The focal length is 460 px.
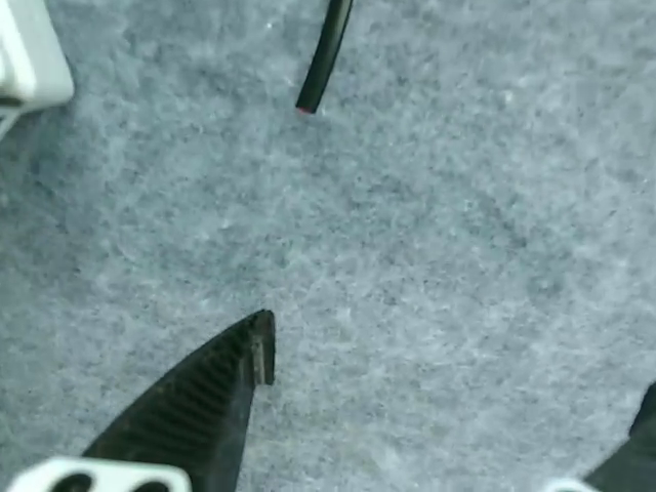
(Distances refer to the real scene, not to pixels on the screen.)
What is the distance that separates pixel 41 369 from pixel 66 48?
92 millimetres

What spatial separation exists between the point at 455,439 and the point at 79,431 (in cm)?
11.9

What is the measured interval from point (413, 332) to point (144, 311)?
7.8 cm

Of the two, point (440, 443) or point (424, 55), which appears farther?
point (440, 443)

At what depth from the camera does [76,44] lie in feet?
0.38

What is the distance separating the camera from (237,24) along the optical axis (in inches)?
4.46

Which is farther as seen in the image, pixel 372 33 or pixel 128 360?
pixel 128 360

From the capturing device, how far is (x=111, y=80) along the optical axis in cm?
11.7

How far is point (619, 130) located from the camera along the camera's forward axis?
12.0 centimetres

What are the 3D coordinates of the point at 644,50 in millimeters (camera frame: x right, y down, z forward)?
(80, -47, 115)

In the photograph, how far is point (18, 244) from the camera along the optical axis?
13.0 cm

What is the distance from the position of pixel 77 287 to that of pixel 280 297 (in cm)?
5.8

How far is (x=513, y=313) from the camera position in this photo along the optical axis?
0.441 ft

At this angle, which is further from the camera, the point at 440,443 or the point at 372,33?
the point at 440,443

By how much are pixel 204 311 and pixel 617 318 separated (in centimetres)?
11.9

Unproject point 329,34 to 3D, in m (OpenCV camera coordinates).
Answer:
(0.002, -0.049, 0.111)

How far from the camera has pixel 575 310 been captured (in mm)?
134

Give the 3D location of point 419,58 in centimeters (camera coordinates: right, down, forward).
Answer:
(2.4, -4.5, 11.5)

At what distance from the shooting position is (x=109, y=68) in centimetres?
11.6

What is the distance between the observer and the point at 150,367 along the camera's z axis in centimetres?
14.0

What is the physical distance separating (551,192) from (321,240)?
0.06 metres
